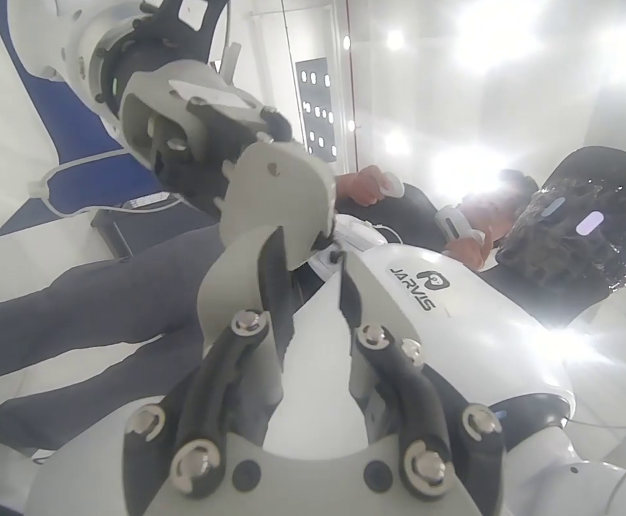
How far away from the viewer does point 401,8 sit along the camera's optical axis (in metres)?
5.561

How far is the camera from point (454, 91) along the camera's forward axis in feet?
17.094

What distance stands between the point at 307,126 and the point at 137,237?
6.508 metres

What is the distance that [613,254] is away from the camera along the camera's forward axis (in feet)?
1.158

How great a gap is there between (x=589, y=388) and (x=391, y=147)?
5526 millimetres

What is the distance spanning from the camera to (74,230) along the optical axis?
5.927ft

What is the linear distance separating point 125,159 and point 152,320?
37.2 cm

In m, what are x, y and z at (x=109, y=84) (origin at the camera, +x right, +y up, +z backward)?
(-0.112, 0.095, -0.166)

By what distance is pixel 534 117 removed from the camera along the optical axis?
4280 millimetres

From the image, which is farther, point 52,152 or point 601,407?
point 601,407

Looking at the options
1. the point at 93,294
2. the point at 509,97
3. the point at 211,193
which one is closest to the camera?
the point at 211,193

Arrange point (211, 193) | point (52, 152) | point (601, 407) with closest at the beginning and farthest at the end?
point (211, 193)
point (52, 152)
point (601, 407)

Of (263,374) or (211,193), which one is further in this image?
(211,193)

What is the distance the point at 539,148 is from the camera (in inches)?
171.34

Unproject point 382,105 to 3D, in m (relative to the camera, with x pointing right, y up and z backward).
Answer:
(1.520, 3.352, -6.763)

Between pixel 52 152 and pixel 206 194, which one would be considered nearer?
pixel 206 194

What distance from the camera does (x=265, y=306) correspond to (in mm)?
103

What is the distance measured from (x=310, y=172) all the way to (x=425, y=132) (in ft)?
21.956

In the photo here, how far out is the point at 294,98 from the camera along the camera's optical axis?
7.456 m

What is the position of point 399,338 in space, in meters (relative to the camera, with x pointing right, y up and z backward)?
(0.026, -0.024, -0.092)

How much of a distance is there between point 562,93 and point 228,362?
5507mm

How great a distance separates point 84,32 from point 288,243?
169 millimetres

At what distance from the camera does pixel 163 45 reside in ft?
0.557
